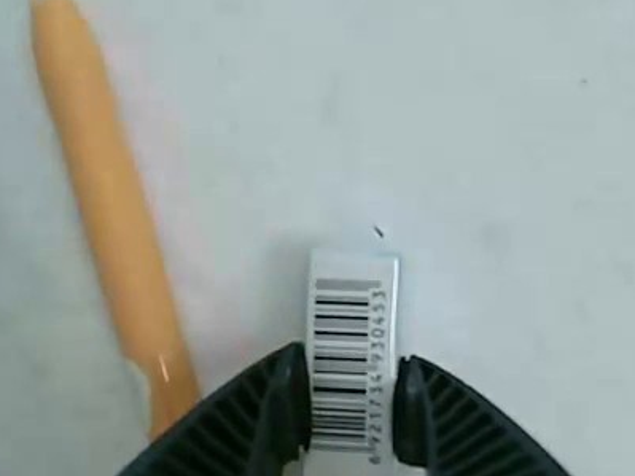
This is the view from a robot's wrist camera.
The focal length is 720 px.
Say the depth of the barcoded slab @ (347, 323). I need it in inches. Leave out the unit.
5.3
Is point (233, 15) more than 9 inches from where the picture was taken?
No.
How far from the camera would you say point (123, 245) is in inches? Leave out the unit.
5.7
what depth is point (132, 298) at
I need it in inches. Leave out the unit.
5.7
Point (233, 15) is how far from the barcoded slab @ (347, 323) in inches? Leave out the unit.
2.6
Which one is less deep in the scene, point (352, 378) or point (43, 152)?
point (352, 378)
